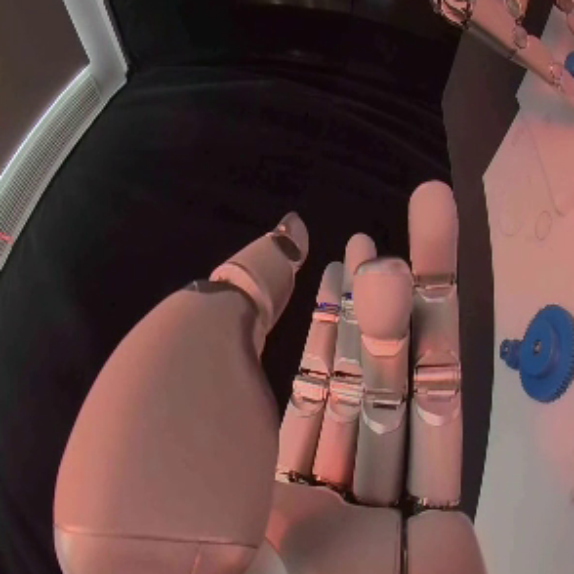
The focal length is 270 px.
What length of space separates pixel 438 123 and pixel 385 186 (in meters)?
0.399

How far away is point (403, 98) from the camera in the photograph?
914 mm

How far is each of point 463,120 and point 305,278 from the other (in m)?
0.459

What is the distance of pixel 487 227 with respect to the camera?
31.9 cm

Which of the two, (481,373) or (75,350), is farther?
(75,350)

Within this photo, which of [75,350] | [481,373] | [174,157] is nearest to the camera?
[481,373]

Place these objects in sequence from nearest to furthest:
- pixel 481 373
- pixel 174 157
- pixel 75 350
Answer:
pixel 481 373 → pixel 75 350 → pixel 174 157

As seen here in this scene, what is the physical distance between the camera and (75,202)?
837mm

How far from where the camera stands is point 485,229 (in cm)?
32.3

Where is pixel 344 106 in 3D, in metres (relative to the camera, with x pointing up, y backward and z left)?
(0.526, -0.887, -0.215)

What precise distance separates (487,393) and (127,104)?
1467 millimetres

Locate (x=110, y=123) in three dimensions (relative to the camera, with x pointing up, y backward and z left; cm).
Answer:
(63.3, -98.1, 78.9)

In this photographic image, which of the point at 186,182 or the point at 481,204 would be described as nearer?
the point at 481,204

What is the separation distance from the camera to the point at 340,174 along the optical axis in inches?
30.78

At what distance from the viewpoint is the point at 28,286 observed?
2.354 ft

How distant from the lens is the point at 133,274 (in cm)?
70.7

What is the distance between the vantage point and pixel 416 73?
0.842 m

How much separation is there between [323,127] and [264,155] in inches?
8.56

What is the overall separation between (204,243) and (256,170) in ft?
0.809

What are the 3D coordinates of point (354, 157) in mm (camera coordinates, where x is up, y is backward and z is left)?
(332, -806, -216)

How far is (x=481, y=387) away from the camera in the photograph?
0.264 m

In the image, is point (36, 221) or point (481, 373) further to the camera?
point (36, 221)

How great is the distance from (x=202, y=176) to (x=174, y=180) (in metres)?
0.098
